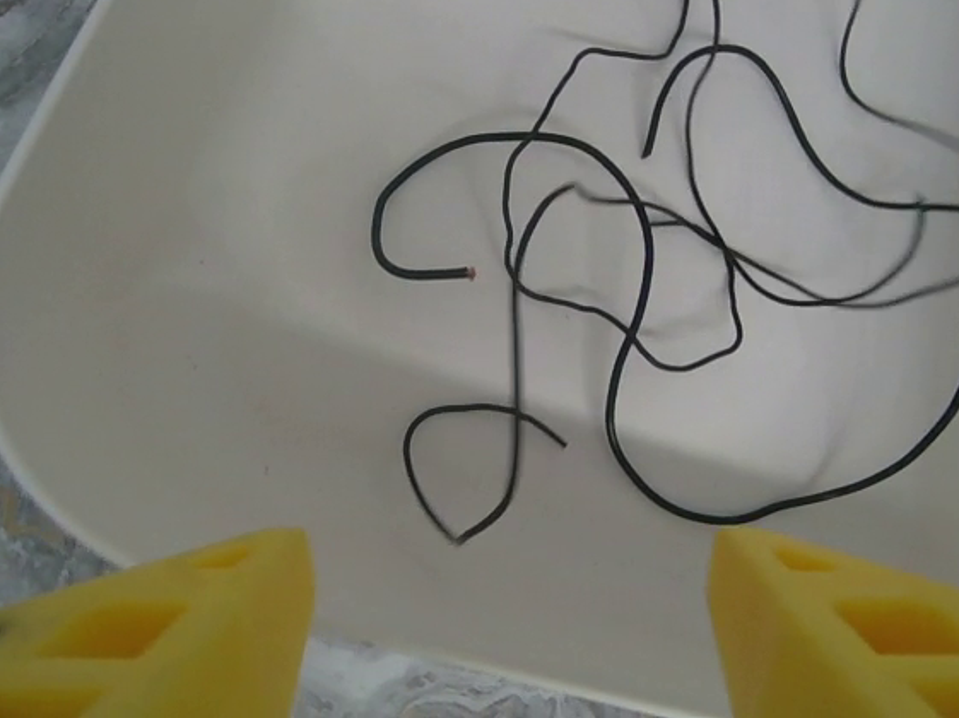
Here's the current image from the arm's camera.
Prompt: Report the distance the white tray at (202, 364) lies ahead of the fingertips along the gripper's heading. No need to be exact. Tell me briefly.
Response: 0.08 m from the fingertips.

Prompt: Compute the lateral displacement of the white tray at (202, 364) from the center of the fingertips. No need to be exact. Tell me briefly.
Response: From here, 0.08 m left.

